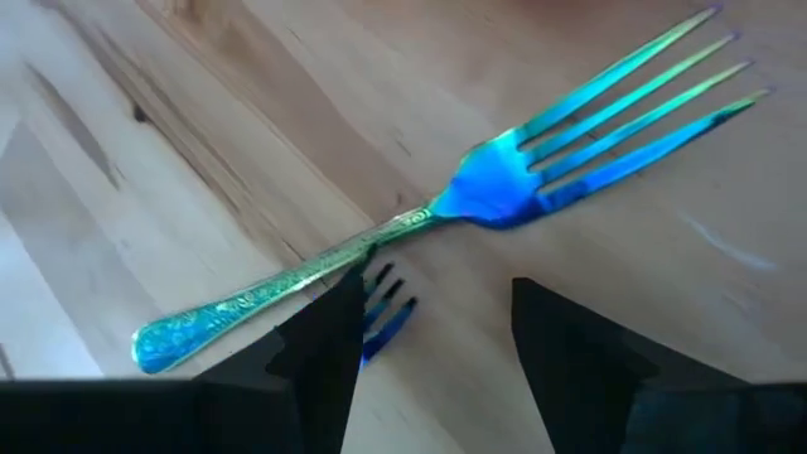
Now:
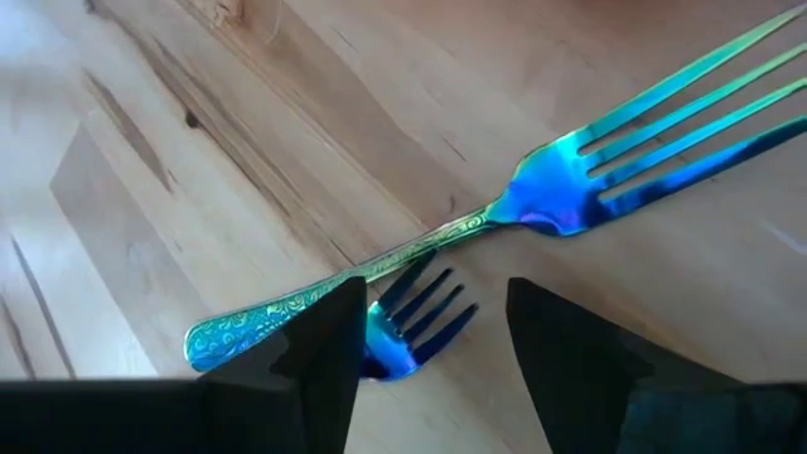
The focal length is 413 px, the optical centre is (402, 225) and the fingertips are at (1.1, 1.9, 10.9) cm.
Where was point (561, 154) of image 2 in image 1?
[501, 150]
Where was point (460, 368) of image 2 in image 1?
[406, 363]
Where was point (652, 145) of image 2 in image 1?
[585, 141]
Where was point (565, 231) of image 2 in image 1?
[504, 224]
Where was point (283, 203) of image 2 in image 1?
[232, 199]
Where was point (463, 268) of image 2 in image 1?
[408, 262]
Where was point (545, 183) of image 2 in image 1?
[485, 179]
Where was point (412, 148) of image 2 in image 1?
[361, 144]
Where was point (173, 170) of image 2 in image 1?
[120, 166]
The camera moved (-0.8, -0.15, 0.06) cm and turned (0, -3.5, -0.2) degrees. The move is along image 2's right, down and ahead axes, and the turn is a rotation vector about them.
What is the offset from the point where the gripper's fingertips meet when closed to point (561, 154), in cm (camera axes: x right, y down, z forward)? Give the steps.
Match in image 1: (501, 150)
Lens distortion: small
Corrected for the turn = (501, 150) rotated by (0, 3.5, 0.2) degrees = (528, 149)
Shift in x = 528 - 561 = -33 px
Pixels from centre = 528 - 402 = 126 px
Depth = (focal length · move right - pixels from centre · move ahead) / shift = (413 · (-0.8) - 126 · 0.06) / (-33) = (-330.4 - 7.56) / (-33) = -337.96 / (-33) = 10.2 cm
Right of the camera = (x - centre x) · depth / focal length = (561 - 402) · 10.2 / 413 = 3.9 cm
Down from the camera = (y - centre y) · depth / focal length = (154 - 225) · 10.2 / 413 = -1.8 cm
Offset = (right, down, depth) - fingertips = (3.9, -1.8, 10.2) - (1.1, 1.9, 10.9) = (2.8, -3.7, -0.7) cm
Between the fingers? no
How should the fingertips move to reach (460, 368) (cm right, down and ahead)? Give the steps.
Match in image 1: (406, 363)
Lens distortion: small
Corrected for the turn = (406, 363) rotated by (0, 3.5, 0.2) degrees = (431, 363)
Shift in x = 431 - 460 = -29 px
Pixels from centre = 431 - 402 = 29 px
Depth = (focal length · move right - pixels from centre · move ahead) / shift = (413 · (-0.8) - 29 · 0.06) / (-29) = (-330.4 - 1.74) / (-29) = -332.14 / (-29) = 11.5 cm
Right of the camera = (x - centre x) · depth / focal length = (460 - 402) · 11.5 / 413 = 1.6 cm
Down from the camera = (y - centre y) · depth / focal length = (368 - 225) · 11.5 / 413 = 4.0 cm
Offset = (right, down, depth) - fingertips = (1.6, 4.0, 11.5) - (1.1, 1.9, 10.9) = (0.5, 2.1, 0.6) cm
Between the fingers? no
